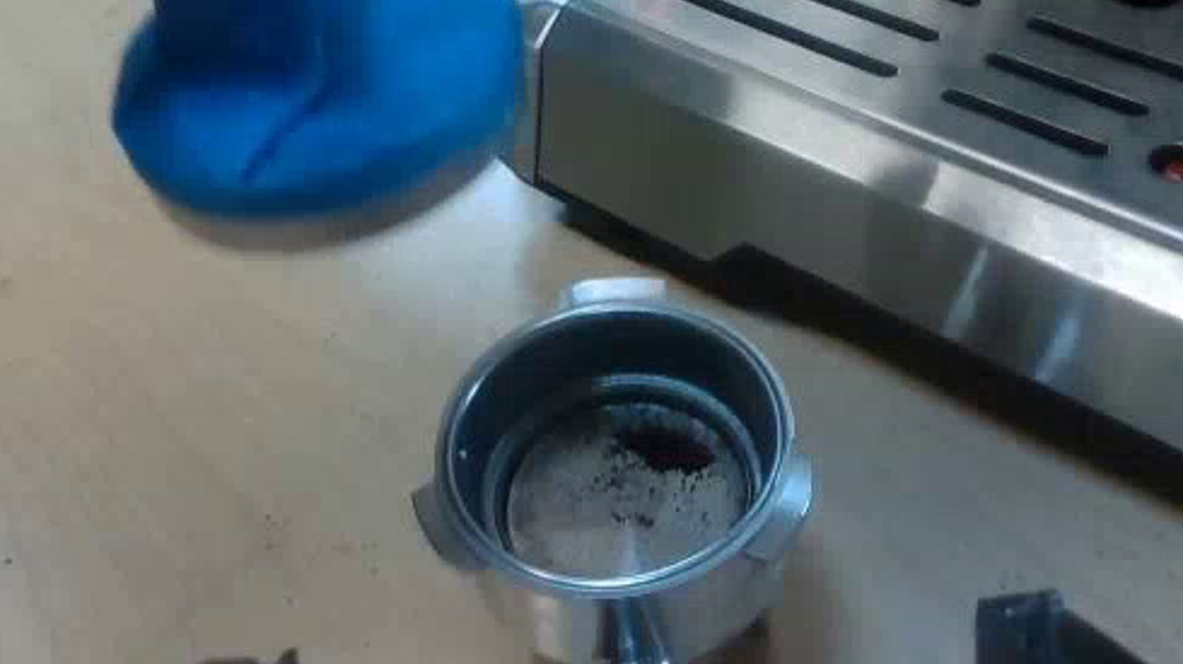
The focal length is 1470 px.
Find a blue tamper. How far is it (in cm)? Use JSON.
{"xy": [315, 63], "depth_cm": 16.5}
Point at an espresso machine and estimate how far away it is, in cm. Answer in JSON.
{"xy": [978, 112], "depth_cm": 30.7}
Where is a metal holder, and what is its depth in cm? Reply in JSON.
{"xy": [616, 474], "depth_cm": 26.1}
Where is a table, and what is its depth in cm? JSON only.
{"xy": [37, 474], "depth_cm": 34.2}
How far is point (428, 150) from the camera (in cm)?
16.7
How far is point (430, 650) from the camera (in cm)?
29.5
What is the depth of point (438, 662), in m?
0.293
